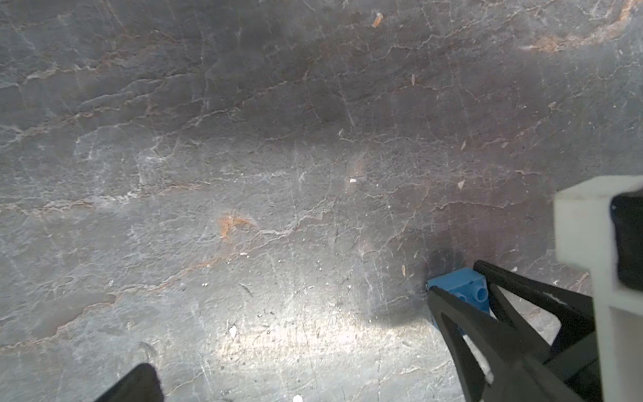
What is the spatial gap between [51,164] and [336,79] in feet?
0.497

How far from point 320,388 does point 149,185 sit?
0.153 m

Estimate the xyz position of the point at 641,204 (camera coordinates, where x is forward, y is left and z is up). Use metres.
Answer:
(0.114, -0.107, -0.001)

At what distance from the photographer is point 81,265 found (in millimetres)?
181

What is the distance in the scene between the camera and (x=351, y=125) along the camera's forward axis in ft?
0.684

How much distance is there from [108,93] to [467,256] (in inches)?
9.20

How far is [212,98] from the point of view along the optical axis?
18.7 centimetres

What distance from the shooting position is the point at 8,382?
18.0cm

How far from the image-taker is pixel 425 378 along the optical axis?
24.4 centimetres

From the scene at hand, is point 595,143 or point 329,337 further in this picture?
point 595,143

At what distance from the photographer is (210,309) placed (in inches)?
7.90

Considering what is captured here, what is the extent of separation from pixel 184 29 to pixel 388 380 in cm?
23.3

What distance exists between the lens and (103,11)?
0.169 m

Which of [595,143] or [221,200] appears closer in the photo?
[221,200]

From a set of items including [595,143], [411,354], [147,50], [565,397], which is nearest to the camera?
[565,397]

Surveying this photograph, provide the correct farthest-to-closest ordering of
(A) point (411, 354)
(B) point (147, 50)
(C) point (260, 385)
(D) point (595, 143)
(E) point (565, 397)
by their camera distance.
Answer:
(D) point (595, 143)
(A) point (411, 354)
(C) point (260, 385)
(B) point (147, 50)
(E) point (565, 397)

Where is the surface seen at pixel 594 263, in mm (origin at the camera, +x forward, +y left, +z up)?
(129, -102, -22)

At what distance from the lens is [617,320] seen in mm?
127

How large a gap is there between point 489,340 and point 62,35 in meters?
0.253

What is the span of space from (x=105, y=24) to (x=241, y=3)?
2.62 inches

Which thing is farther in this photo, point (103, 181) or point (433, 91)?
point (433, 91)

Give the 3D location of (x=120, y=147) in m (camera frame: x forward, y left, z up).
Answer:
(0.179, 0.101, 0.026)

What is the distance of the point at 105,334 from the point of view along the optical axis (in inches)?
7.42
